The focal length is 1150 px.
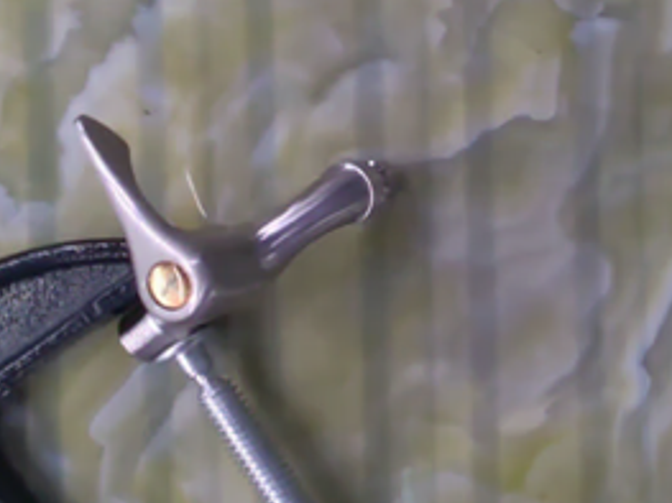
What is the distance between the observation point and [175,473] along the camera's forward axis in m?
0.433

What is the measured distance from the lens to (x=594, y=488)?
0.416 meters

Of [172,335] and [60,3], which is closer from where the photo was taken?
[172,335]

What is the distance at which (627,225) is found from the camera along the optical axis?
1.371 ft

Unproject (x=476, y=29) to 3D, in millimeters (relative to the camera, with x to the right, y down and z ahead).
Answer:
(52, -82, 426)

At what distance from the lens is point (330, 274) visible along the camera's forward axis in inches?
16.90

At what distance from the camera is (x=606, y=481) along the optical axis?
0.415m

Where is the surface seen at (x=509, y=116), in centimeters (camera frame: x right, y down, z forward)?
(6.4, -5.0, 42.4)

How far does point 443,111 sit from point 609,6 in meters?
0.073

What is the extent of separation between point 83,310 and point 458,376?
5.32 inches

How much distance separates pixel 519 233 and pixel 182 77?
0.448 ft

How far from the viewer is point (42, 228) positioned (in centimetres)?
44.1

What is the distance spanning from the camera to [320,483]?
42.8 cm

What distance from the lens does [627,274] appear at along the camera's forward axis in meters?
0.417

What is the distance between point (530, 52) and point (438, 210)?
0.222 feet

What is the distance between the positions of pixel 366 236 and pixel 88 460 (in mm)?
130

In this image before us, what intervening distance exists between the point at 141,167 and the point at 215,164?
0.089 ft

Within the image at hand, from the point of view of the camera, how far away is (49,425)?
439mm

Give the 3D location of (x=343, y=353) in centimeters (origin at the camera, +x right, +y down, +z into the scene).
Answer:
(0.3, 3.8, 42.8)
